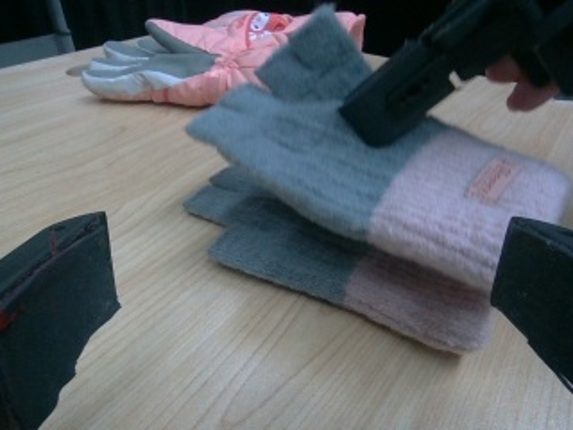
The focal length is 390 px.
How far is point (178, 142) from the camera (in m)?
0.288
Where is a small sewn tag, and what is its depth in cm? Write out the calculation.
Location: (486, 189)
Endpoints: (481, 172), (504, 189)
Size in pixels = √((504 - 481)² + (189 - 172)²) = 29 px
Real size ≈ 1.0 cm
Depth = focal length × real size / size in pixels = 390 × 1.0 / 29 = 13.4 cm
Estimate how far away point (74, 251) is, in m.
0.076
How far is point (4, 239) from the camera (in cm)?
20.0
